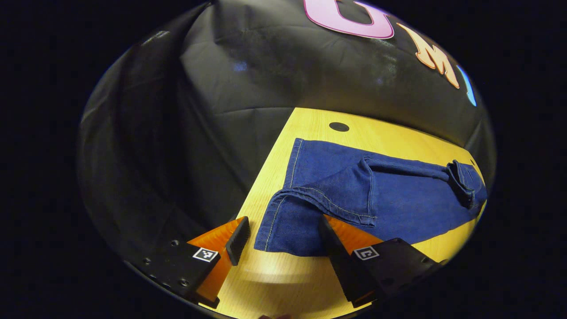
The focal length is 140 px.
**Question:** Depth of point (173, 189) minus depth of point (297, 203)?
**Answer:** 8.7 inches

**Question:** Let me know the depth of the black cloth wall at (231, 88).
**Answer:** 15.9 inches

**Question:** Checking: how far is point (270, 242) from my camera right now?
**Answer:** 4.8 inches

